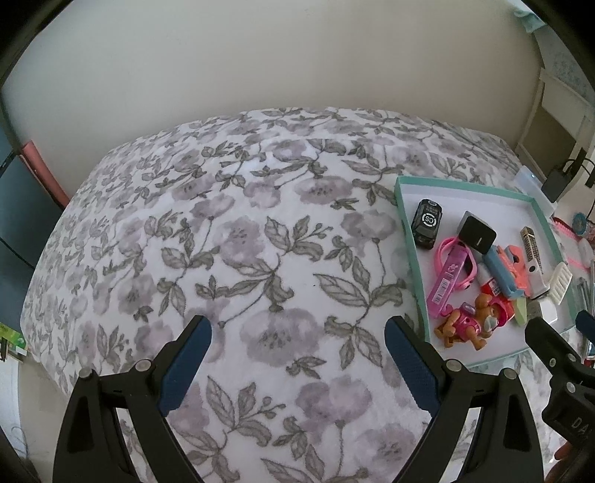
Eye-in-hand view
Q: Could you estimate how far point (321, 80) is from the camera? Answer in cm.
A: Roughly 41.0 centimeters.
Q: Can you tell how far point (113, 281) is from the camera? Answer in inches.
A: 10.3 inches or so.
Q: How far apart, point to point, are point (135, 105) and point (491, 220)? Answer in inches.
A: Roughly 36.3 inches in a straight line.
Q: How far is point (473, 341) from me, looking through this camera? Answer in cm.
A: I'd say 14.9 centimeters.
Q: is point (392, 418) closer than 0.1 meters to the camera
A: No.
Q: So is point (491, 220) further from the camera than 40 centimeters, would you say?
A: No.
